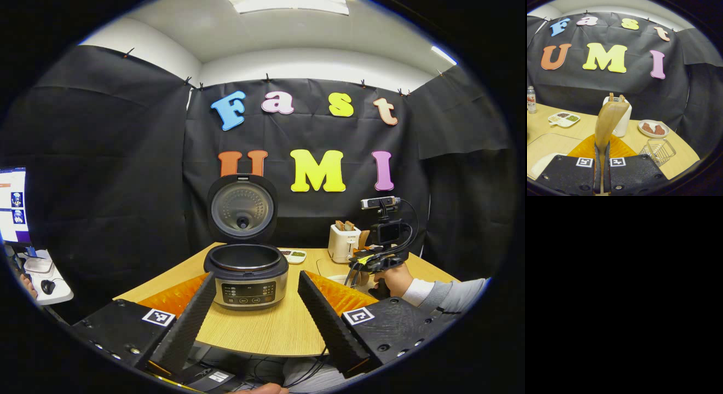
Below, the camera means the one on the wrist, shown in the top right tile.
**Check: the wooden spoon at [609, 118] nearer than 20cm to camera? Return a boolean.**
True

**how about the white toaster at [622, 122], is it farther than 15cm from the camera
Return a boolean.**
True

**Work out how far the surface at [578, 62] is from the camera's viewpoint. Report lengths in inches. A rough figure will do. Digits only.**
23

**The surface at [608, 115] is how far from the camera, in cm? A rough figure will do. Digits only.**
9

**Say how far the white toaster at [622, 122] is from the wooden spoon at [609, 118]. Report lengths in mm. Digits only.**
268

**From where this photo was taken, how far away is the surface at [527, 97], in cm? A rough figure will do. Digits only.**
25

